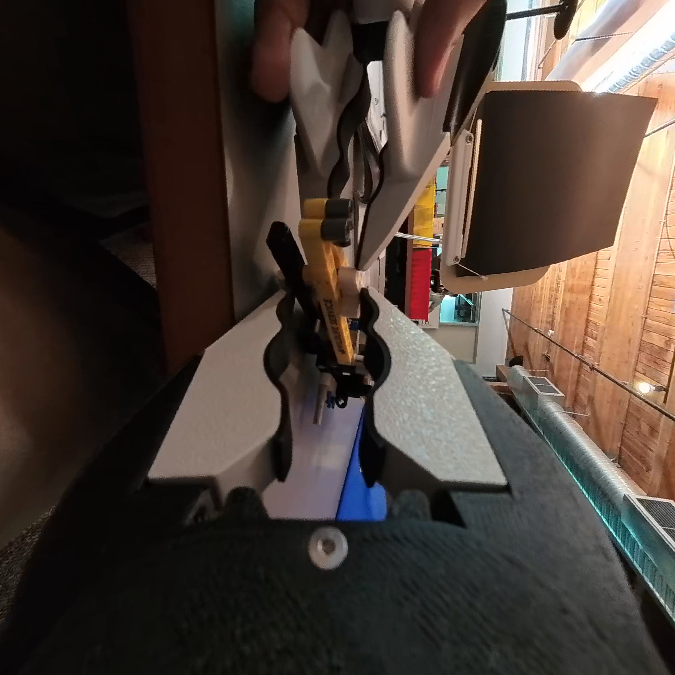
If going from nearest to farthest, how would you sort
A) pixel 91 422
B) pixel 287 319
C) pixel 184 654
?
1. pixel 184 654
2. pixel 287 319
3. pixel 91 422

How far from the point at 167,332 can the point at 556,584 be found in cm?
12.5

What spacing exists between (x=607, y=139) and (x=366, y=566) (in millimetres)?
829

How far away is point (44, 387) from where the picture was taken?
0.12m

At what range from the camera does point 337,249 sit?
13.0 cm

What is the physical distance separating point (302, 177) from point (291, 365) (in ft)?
0.32

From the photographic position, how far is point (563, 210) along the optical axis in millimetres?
615

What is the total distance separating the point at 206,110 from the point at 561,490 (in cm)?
13.7

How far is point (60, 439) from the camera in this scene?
0.434 ft

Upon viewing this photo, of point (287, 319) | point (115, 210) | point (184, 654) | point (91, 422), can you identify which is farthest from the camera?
point (115, 210)

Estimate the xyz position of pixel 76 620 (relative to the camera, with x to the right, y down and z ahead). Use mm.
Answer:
(-34, 36, 44)

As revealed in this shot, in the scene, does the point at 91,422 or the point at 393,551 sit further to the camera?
the point at 91,422

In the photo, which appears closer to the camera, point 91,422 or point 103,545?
point 103,545

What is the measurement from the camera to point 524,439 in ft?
0.24

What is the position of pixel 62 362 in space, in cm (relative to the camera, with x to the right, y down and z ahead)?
(-11.2, 0.9, 13.2)

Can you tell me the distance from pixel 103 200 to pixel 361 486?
345mm

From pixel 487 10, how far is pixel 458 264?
495mm

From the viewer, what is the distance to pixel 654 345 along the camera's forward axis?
12.494 feet

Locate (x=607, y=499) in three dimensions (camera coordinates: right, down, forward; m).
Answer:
(2.468, 1.464, 3.213)

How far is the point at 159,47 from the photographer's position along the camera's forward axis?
0.317ft

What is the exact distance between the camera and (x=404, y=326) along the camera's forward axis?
4.22 inches

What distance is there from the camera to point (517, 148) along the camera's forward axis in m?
0.53

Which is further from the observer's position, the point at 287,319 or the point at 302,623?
the point at 287,319
